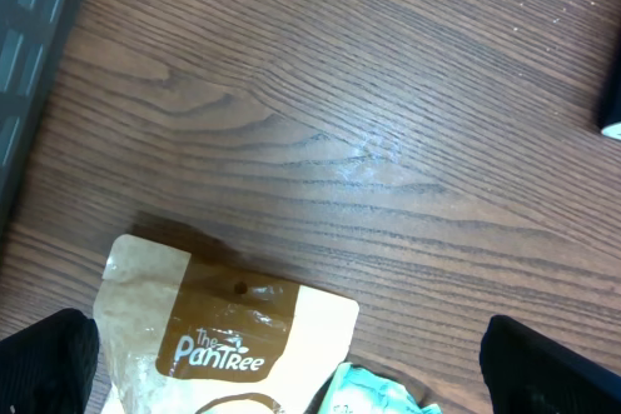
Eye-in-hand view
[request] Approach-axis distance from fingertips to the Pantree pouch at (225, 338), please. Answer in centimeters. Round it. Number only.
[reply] 10
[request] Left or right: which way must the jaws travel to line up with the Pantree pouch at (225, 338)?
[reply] left
